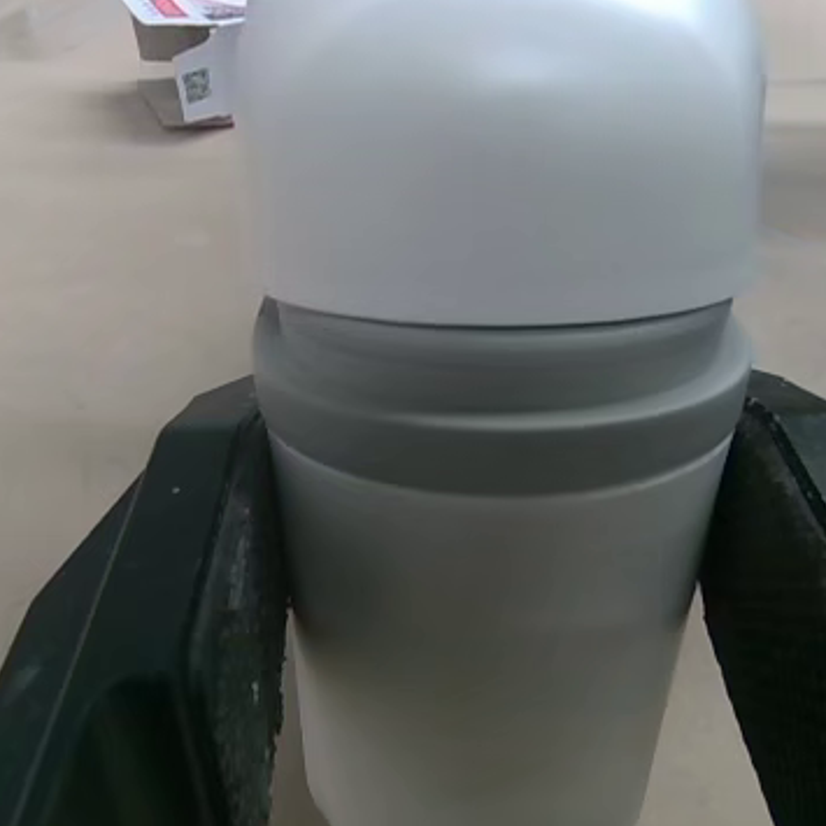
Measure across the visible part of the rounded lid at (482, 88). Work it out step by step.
Real span: about 4.1 cm
Opposite edges: (238, 88), (762, 88)
Apparent span = 762 - 238 = 524 px
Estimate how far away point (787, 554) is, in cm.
7.0
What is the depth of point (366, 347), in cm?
6.7
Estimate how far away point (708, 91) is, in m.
0.066
